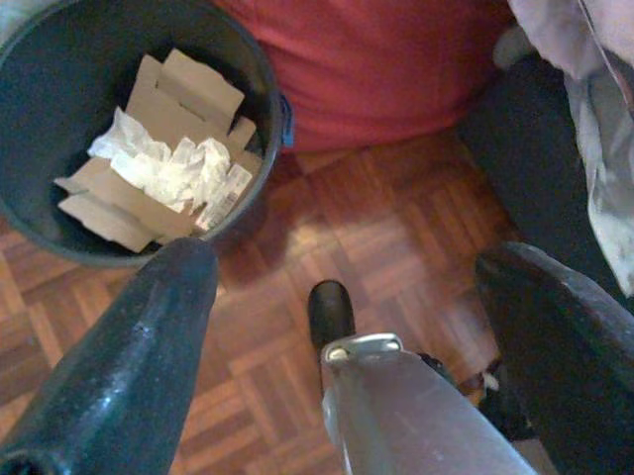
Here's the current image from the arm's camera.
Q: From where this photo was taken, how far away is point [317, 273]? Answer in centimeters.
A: 64.9 centimeters
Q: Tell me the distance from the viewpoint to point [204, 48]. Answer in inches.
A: 17.2 inches
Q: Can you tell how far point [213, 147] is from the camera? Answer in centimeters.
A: 49.9 centimeters
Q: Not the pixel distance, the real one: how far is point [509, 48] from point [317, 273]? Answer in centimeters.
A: 40.5 centimeters
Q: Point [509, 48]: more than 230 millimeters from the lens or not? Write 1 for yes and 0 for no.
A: 1
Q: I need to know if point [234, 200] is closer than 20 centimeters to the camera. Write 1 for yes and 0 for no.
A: 0
